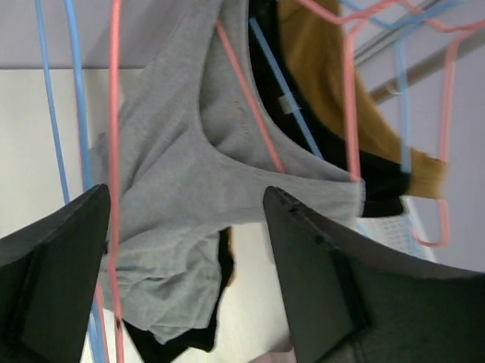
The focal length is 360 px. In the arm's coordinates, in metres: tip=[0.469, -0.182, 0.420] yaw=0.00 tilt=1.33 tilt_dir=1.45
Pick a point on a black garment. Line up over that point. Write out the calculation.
Black garment: pixel (386, 182)
Spot straight below the gripper: (58, 274)
Gap right in the image ≈ 0.226 m
Gap up in the image ≈ 0.061 m
Image right, in the arm's axes = (cos(yaw), sin(yaw)) = (cos(0.00), sin(0.00)) = (1.000, 0.000)
Image up, in the arm's axes = (-sin(yaw), cos(yaw)) = (0.000, 1.000)
Move = gap right × image right + gap up × image up = 0.226 × (1.000, 0.000) + 0.061 × (0.000, 1.000) = (0.226, 0.061) m
Target = tip + move = (0.469, -0.182) + (0.226, 0.061) = (0.695, -0.121) m
Length of the move = √(0.226² + 0.061²) = 0.234 m
Lined up already (within 0.02 m)? 0.234 ≥ 0.02, so no
